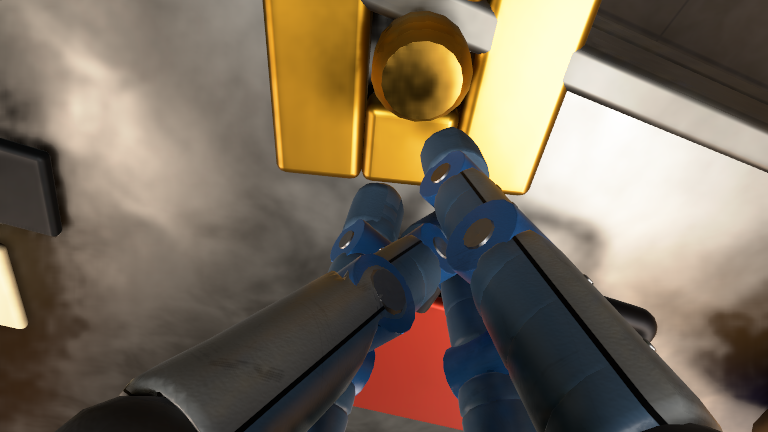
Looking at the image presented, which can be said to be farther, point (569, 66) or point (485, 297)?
point (569, 66)

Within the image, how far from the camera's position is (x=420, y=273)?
9.9 cm

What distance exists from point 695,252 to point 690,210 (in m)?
0.034

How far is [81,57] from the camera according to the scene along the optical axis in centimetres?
18.7

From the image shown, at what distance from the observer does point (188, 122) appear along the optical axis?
0.672 feet

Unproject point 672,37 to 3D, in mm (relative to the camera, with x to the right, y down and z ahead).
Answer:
(607, -376, 903)

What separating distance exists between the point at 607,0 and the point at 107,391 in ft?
3.386

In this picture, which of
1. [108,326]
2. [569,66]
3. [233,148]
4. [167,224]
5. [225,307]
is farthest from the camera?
[108,326]

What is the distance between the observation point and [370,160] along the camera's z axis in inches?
7.58

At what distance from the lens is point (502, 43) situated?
157 millimetres

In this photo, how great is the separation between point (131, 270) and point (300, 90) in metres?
0.186

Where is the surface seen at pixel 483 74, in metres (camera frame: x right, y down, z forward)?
(0.038, -0.054, 0.165)

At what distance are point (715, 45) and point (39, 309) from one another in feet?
3.945

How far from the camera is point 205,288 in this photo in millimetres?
284

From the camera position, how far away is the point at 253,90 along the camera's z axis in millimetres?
193

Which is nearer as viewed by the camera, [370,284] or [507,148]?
[370,284]

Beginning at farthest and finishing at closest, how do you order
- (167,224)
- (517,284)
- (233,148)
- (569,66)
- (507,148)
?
(167,224), (233,148), (507,148), (569,66), (517,284)

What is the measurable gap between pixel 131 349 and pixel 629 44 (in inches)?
15.57

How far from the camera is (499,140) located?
0.183 meters

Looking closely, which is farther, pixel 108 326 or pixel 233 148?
pixel 108 326

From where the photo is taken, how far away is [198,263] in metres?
0.269

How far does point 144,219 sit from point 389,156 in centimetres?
15.4

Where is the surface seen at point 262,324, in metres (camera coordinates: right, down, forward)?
(-0.018, 0.016, 0.063)
